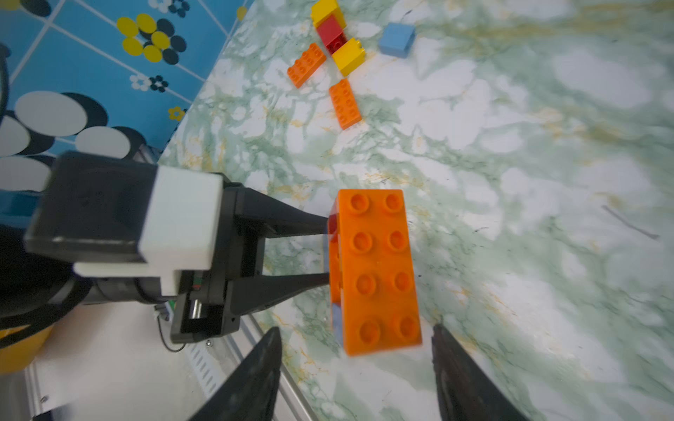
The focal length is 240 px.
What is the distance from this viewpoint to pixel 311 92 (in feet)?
1.170

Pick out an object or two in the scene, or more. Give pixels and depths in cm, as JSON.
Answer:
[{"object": "orange top plate", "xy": [377, 270], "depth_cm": 9.2}]

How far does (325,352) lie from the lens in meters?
0.284

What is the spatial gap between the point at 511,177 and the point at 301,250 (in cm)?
25.8

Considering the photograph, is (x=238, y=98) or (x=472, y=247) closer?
(x=472, y=247)

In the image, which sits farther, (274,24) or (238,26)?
(238,26)

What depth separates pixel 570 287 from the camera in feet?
0.690

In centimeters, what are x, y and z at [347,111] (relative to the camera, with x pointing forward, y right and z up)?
(31.6, -0.3, 11.9)

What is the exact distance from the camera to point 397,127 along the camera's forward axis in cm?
29.6

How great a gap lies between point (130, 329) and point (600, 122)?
0.721 meters

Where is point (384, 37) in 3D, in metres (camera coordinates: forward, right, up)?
(0.307, 0.045, 0.206)

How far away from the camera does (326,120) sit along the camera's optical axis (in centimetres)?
33.8

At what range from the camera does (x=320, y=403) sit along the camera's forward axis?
0.905 feet

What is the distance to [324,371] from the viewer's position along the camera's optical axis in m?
0.280

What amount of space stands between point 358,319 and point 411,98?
27.6 centimetres

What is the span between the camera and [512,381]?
0.215m

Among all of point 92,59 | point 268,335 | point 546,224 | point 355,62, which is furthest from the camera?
point 92,59

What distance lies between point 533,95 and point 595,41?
0.071 metres
